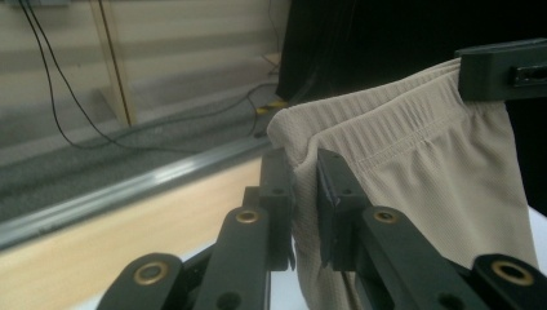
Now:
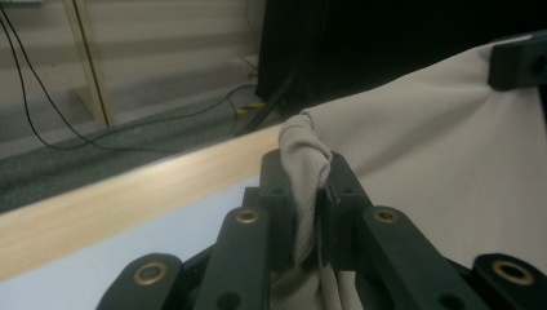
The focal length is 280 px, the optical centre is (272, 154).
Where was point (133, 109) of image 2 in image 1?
[154, 107]
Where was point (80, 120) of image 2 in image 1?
[103, 119]
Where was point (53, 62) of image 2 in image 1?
[79, 62]
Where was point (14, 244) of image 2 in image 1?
[52, 273]
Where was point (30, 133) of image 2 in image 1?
[56, 132]
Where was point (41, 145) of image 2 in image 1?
[66, 144]
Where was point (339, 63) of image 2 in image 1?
[365, 64]
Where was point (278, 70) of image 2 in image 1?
[300, 70]
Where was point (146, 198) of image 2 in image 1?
[182, 222]
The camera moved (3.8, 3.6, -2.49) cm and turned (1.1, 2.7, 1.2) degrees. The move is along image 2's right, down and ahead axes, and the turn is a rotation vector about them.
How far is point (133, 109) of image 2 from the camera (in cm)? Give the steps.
Match in image 1: (154, 107)
Lens distortion: small
Without the rotation = (154, 107) rotated by (-1.1, -2.7, -1.2) degrees = (138, 114)
Parallax in x = 138 - 133 = 5 px, too small to triangulate
Depth ≈ 152.9 cm
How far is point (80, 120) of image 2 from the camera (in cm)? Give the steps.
Match in image 1: (103, 119)
Lens distortion: small
Without the rotation = (103, 119) rotated by (-1.1, -2.7, -1.2) degrees = (84, 127)
Parallax in y = 127 - 120 = 7 px, too small to triangulate
Depth ≈ 137.9 cm
